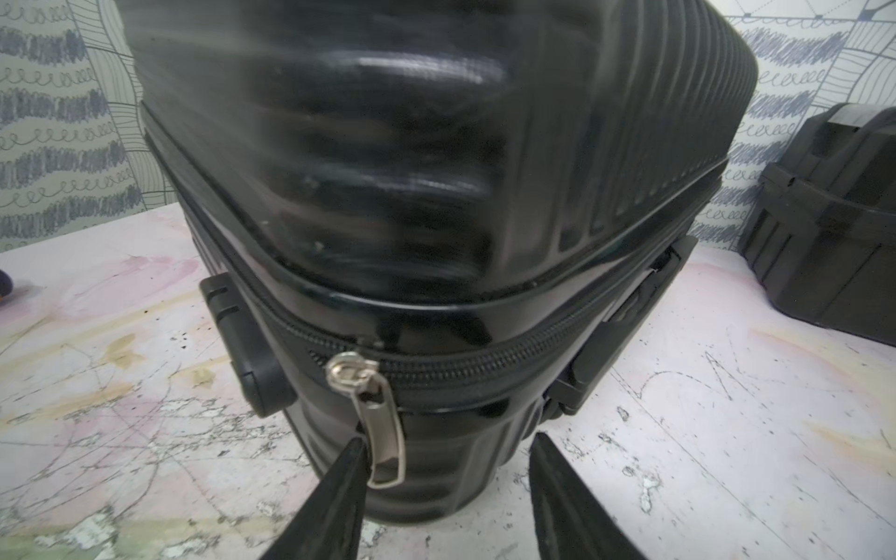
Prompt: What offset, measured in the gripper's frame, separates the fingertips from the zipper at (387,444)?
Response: 0.016 m to the left, then 0.009 m up, then 0.004 m back.

